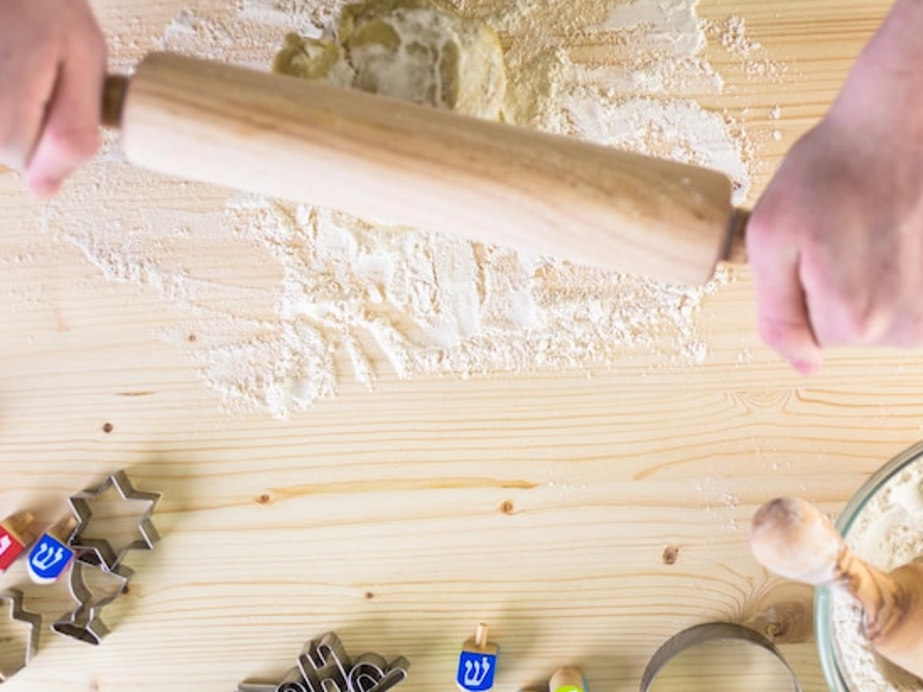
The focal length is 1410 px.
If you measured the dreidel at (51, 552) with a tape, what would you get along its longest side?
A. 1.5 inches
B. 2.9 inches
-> A
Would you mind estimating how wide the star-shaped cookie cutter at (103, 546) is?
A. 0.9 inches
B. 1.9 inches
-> B
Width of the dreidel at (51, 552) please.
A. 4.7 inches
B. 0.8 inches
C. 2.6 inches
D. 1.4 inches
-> B
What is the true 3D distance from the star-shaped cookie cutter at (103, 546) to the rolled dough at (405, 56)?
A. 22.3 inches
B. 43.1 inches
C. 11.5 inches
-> C
